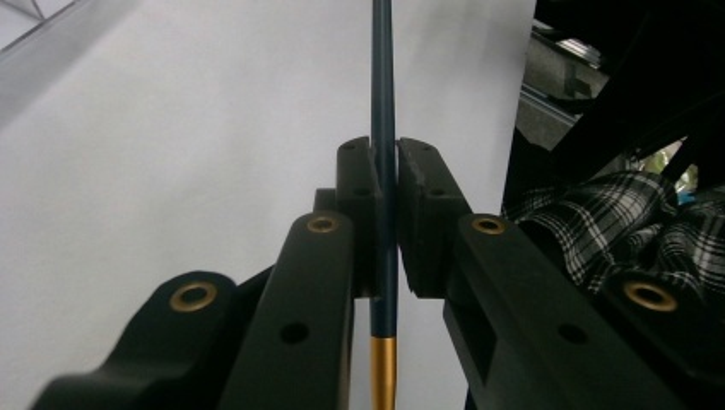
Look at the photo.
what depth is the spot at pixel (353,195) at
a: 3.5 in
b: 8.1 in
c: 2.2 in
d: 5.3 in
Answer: a
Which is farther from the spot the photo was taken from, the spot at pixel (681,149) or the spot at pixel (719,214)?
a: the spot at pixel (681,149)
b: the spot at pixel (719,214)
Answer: a
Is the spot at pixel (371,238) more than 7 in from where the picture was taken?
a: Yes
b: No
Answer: b
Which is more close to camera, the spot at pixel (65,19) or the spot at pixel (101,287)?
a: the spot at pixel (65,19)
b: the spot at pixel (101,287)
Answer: b
